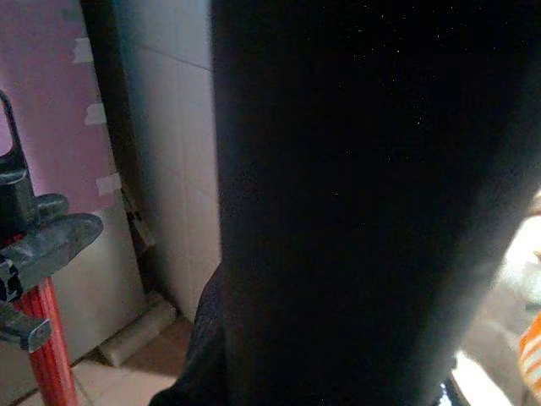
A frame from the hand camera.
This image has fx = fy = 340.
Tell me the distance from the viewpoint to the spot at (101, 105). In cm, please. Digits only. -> 57.3
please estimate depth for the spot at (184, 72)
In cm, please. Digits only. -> 54.1
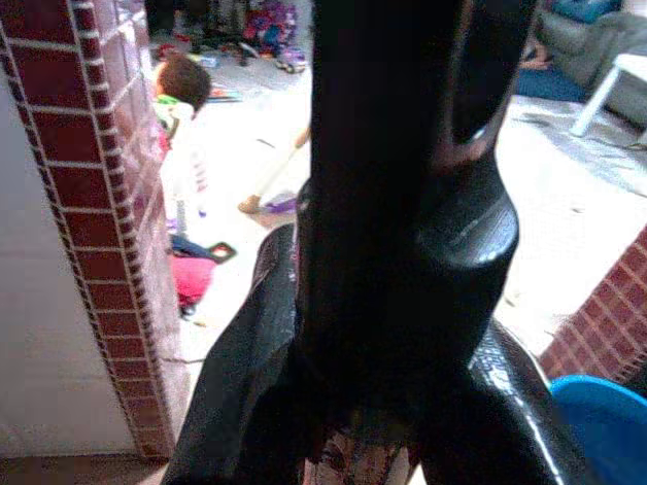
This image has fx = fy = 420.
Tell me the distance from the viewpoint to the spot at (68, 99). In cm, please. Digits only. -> 32.6
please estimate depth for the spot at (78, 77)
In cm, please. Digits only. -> 31.7
